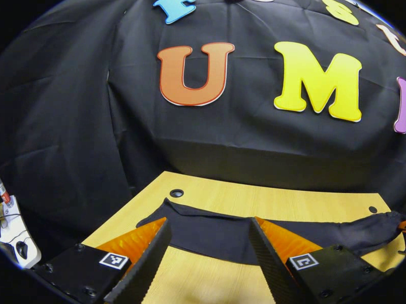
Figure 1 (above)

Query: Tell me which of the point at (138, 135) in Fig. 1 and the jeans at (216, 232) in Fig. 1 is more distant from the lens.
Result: the point at (138, 135) in Fig. 1
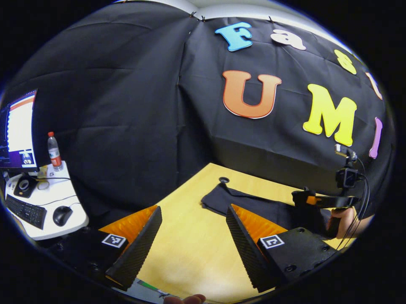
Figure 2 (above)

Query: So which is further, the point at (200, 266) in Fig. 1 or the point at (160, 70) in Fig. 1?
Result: the point at (160, 70) in Fig. 1
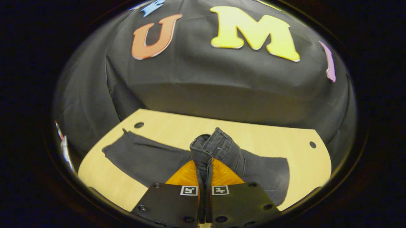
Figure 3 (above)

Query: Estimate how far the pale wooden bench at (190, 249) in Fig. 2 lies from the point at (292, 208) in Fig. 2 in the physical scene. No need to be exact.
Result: 0.44 m
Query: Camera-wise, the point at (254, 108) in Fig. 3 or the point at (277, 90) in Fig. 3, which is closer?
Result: the point at (277, 90) in Fig. 3
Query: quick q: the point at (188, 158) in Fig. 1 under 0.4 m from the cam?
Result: no
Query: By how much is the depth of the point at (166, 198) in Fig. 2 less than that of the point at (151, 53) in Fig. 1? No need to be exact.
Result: 0.14 m
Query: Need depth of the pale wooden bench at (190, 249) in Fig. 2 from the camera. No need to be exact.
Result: 0.25 m
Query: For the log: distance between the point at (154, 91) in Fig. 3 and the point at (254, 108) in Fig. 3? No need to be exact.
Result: 0.50 m
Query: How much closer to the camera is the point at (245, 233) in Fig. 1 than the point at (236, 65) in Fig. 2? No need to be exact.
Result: 0.22 m
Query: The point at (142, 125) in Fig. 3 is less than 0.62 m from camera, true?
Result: yes
